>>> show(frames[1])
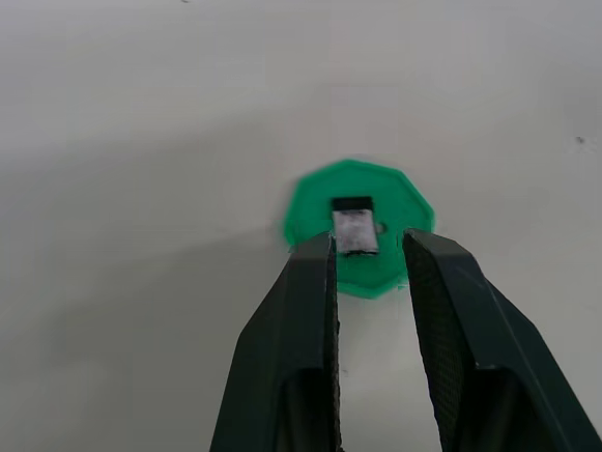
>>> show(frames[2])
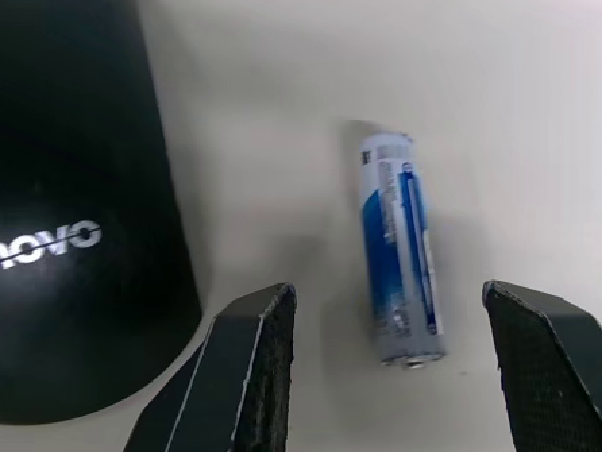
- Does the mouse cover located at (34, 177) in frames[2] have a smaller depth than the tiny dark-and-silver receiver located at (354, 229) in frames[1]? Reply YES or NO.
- YES.
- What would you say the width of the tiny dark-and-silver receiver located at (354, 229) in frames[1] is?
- 1.3 centimetres.
